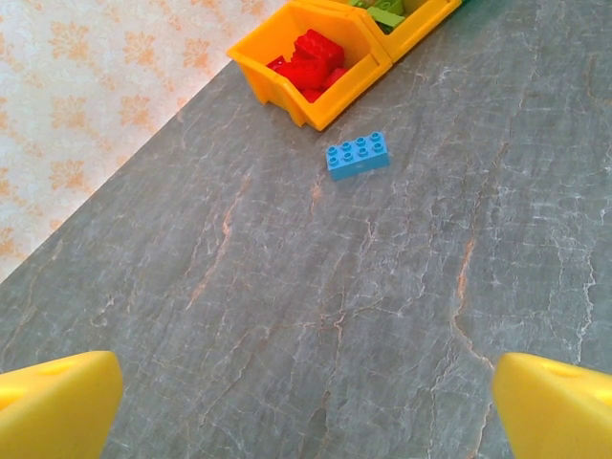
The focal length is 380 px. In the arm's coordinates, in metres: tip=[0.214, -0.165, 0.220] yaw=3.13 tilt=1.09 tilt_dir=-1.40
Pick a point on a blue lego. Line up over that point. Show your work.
Blue lego: pixel (360, 155)
Going straight down, the gripper lands at: (414, 444)
Error right in the picture ≈ -0.008 m
Error up in the picture ≈ 0.260 m
Picture right, in the arm's axes = (cos(yaw), sin(yaw)) = (cos(3.13), sin(3.13)) = (-1.000, 0.012)
Picture up, in the arm's axes = (-sin(yaw), cos(yaw)) = (-0.012, -1.000)
Move = error right × picture right + error up × picture up = -0.008 × (-1.000, 0.012) + 0.260 × (-0.012, -1.000) = (0.005, -0.260) m
Target = tip + move = (0.214, -0.165) + (0.005, -0.260) = (0.219, -0.425) m
Distance to move = √(0.005² + (-0.260)²) = 0.260 m
Lined up to begin with (within 0.02 m)? 0.260 ≥ 0.02, so no
